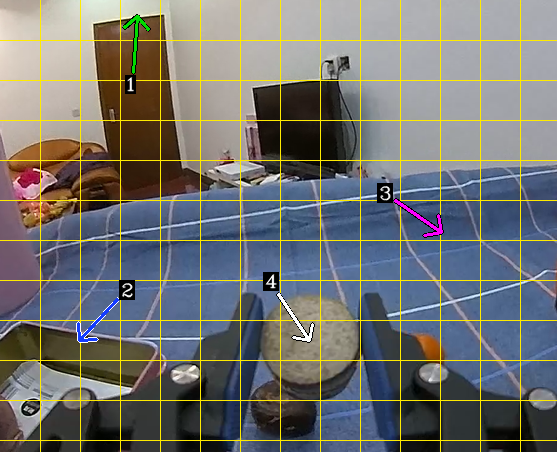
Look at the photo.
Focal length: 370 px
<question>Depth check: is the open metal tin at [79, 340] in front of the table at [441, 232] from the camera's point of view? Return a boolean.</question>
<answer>True</answer>
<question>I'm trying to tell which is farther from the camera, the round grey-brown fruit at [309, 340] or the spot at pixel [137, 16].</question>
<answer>The spot at pixel [137, 16]</answer>
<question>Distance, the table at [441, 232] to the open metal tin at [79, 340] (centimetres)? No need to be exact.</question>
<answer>About 37 cm</answer>
